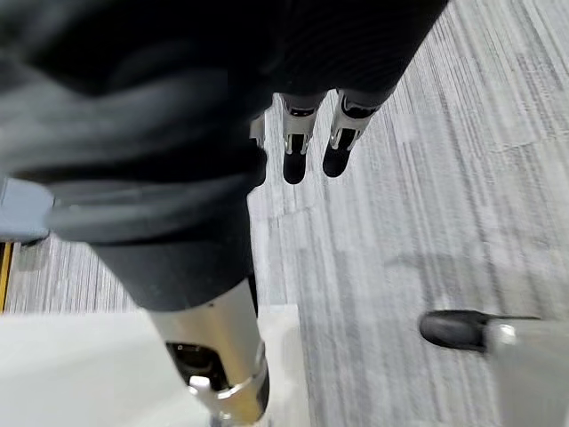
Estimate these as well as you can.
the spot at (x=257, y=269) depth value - 0.715 m
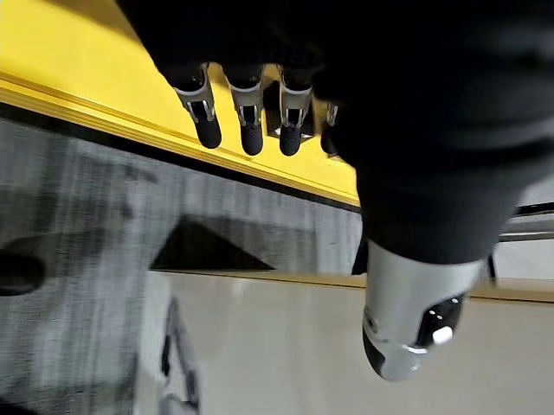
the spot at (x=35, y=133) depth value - 0.474 m
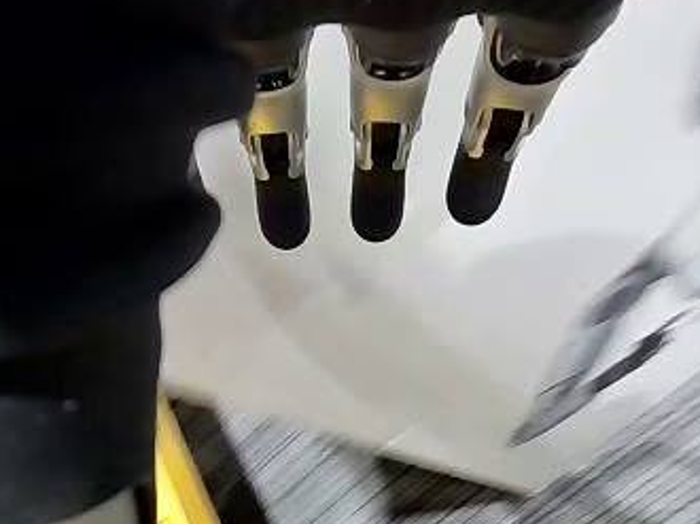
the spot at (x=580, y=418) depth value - 0.456 m
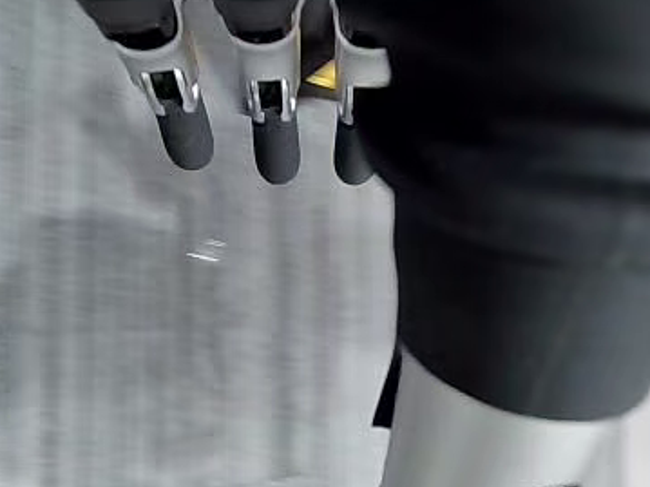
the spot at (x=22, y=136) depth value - 0.571 m
